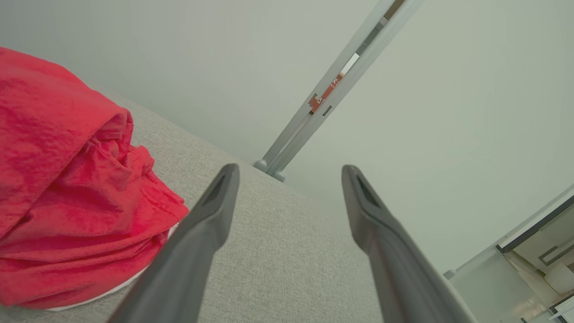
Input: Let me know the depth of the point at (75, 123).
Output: The depth is 15.6 cm.
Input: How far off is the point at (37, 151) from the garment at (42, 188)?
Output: My estimate is 2.3 cm.
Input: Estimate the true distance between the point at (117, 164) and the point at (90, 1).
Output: Close to 63.1 cm.
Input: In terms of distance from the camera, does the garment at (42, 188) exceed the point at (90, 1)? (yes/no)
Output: No
